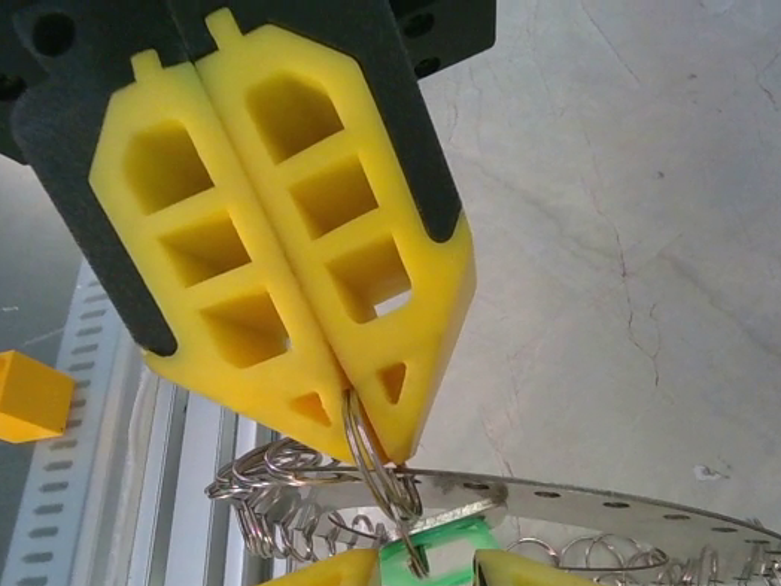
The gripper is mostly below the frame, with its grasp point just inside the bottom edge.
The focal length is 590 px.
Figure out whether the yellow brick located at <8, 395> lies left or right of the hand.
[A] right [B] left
B
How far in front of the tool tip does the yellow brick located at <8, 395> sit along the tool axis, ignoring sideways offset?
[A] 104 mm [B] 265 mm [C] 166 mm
C
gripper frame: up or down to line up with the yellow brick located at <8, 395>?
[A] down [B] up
A
